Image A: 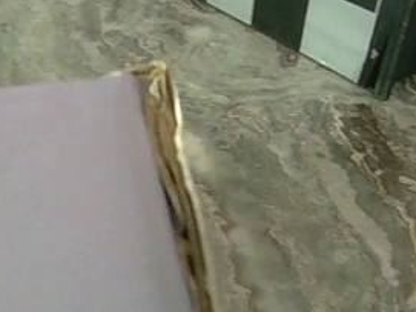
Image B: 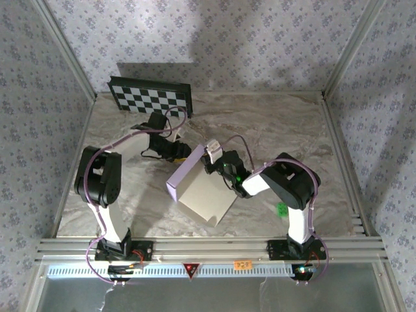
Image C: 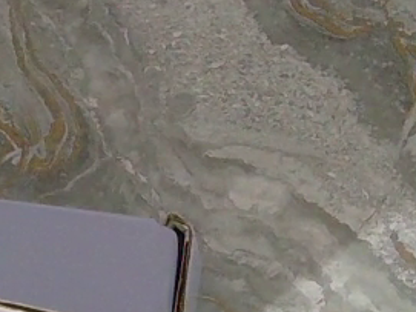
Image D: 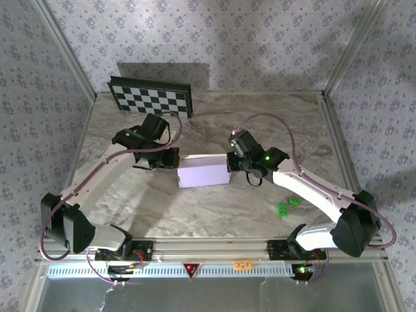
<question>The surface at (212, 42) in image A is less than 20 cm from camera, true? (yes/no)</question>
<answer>no</answer>
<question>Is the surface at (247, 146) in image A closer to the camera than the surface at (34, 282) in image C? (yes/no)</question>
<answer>no</answer>
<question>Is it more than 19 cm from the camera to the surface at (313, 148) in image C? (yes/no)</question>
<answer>yes</answer>
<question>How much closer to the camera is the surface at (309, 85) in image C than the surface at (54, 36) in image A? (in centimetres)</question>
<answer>9.0</answer>
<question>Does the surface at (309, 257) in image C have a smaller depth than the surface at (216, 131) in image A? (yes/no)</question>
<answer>yes</answer>
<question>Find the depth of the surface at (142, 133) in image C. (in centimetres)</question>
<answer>26.1</answer>
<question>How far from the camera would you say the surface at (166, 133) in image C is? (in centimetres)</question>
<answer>26.0</answer>
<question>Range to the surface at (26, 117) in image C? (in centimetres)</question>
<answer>26.6</answer>
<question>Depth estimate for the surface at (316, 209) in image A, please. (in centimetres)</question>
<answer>25.1</answer>
